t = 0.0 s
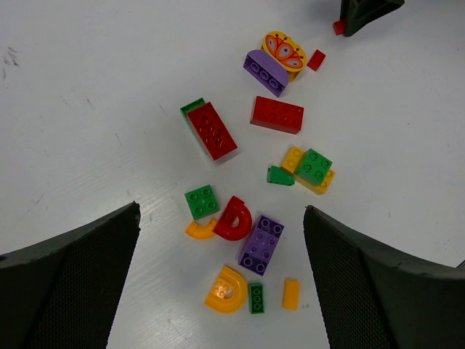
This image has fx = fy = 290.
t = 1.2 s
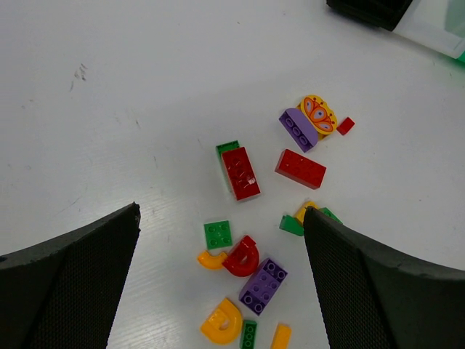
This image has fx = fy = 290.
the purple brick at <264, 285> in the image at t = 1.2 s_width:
0.034 metres
